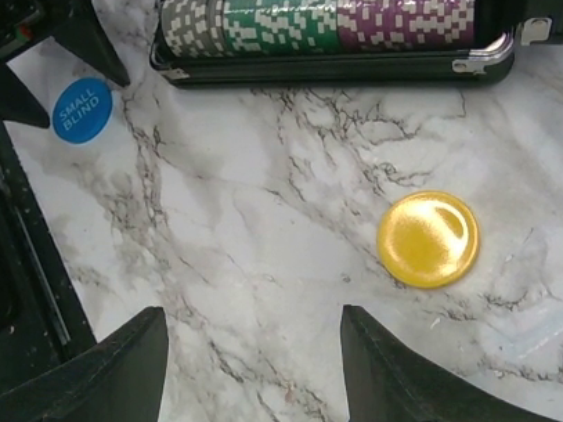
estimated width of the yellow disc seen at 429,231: 4.9 cm
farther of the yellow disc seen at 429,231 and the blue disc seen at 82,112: the blue disc
